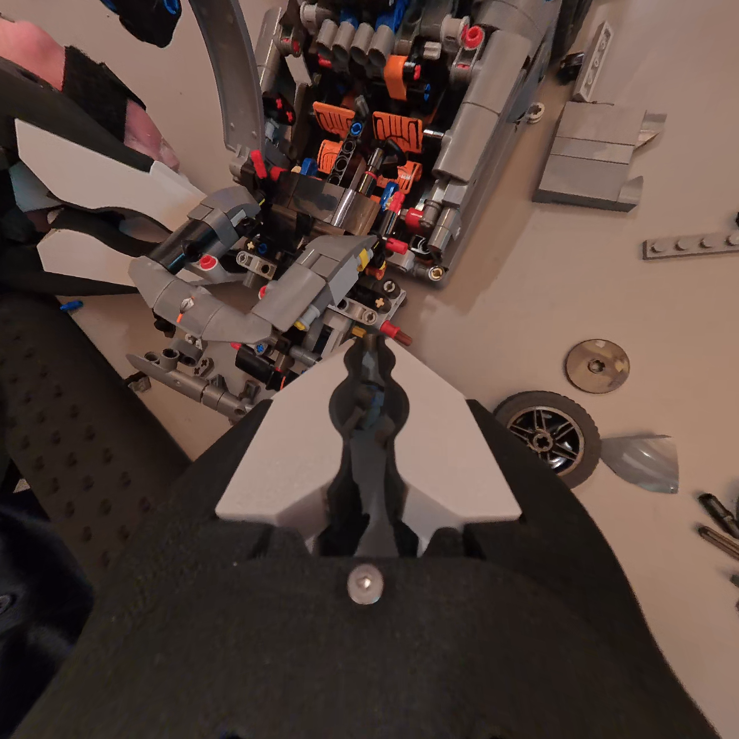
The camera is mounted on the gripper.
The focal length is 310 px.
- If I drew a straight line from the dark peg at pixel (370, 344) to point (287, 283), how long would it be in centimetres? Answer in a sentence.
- A straight line from the dark peg at pixel (370, 344) to point (287, 283) would be 4.8 centimeters long.
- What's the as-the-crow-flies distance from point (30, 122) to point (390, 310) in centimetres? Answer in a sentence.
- Point (30, 122) and point (390, 310) sit about 15.4 centimeters from each other.
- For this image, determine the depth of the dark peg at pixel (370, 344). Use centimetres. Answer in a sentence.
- The dark peg at pixel (370, 344) appears at a camera distance of 14.0 centimeters.
